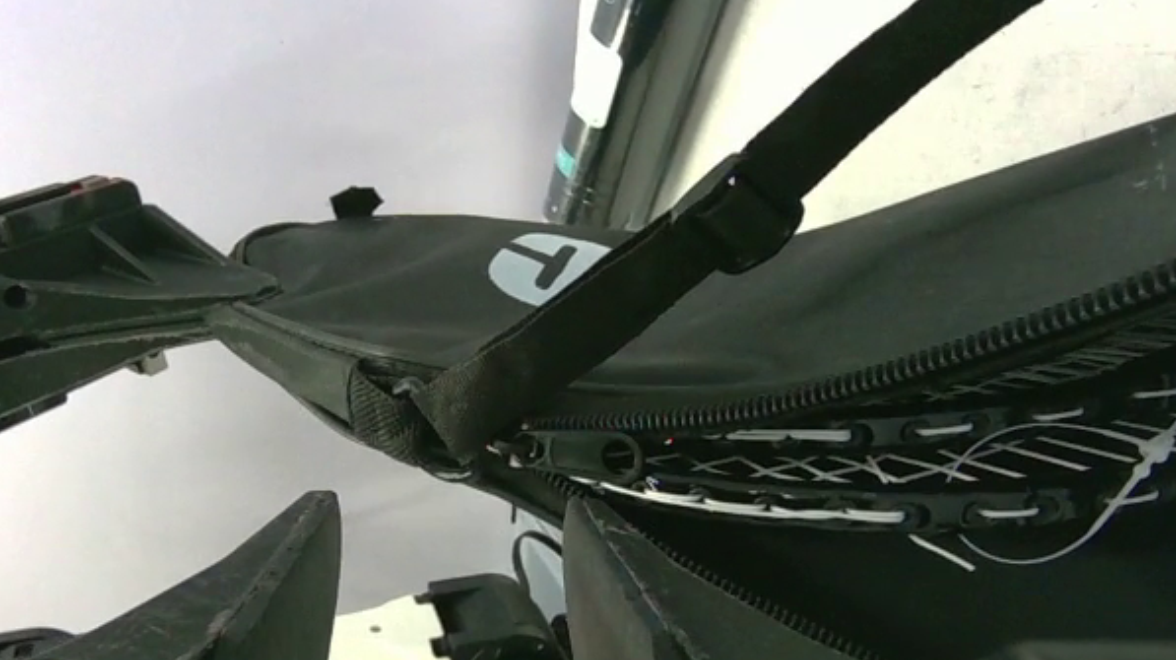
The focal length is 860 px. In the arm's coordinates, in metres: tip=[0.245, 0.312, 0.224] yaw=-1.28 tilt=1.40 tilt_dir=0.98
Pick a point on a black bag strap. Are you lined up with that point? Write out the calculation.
Black bag strap: at (725, 229)
Going straight down, the gripper lands at: (674, 500)
Error right in the image ≈ 0.019 m
Error up in the image ≈ 0.046 m
Image right, in the arm's axes = (cos(yaw), sin(yaw)) = (cos(-1.28), sin(-1.28)) = (0.287, -0.958)
Image up, in the arm's axes = (-sin(yaw), cos(yaw)) = (0.958, 0.287)
Move = error right * image right + error up * image up = 0.019 * (0.287, -0.958) + 0.046 * (0.958, 0.287) = (0.050, -0.005) m
New position = tip + move = (0.245, 0.312) + (0.050, -0.005) = (0.295, 0.307) m
Length of the move = sqrt(0.050^2 + (-0.005)^2) = 0.050 m
Lined up (within 0.02 m)? 0.050 >= 0.02, so no
